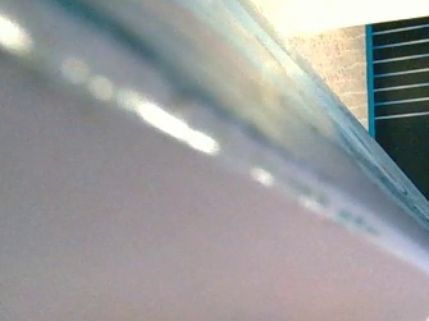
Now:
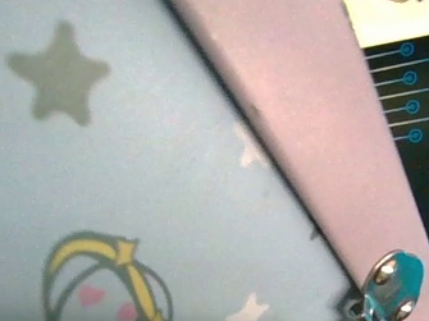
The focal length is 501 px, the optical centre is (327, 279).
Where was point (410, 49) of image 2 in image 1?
out of view
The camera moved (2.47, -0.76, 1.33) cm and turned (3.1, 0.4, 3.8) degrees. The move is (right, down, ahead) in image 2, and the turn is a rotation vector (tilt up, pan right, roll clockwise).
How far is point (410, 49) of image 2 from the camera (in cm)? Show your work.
Match in image 1: out of view, so can't triangulate
Depth ≈ 63.5 cm
